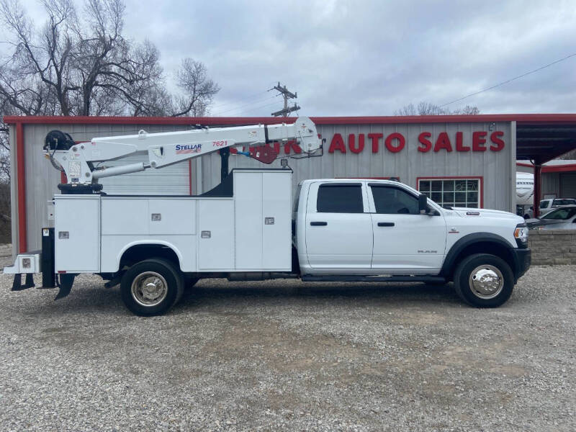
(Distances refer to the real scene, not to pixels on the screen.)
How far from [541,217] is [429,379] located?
11859 mm

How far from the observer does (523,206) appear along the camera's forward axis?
29.7 meters

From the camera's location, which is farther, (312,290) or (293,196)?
(293,196)

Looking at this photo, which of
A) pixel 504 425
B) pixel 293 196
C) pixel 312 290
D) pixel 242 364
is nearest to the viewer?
pixel 504 425

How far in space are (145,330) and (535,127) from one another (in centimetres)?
1240

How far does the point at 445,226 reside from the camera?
7332 mm

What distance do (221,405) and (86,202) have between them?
4.04m

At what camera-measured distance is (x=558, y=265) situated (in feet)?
37.8

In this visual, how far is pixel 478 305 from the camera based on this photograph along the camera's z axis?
7.29m

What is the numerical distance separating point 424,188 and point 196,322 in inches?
336

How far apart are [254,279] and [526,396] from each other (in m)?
4.07

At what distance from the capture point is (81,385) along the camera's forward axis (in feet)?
14.9

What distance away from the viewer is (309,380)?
15.2 ft

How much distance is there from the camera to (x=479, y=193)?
43.0 ft

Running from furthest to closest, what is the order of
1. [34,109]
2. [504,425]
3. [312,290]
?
[34,109]
[312,290]
[504,425]

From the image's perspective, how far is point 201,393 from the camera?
4.34 metres

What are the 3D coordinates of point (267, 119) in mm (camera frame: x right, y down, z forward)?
(-534, -2501, 12305)

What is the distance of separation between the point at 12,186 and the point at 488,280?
38.1ft

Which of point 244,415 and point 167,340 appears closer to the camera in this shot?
point 244,415

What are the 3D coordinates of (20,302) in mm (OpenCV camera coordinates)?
(-4679, 1505, 8273)

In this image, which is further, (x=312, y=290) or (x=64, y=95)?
(x=64, y=95)

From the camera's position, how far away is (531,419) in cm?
383

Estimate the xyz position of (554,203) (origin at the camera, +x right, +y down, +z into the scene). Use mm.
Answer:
(13378, -634, 23781)
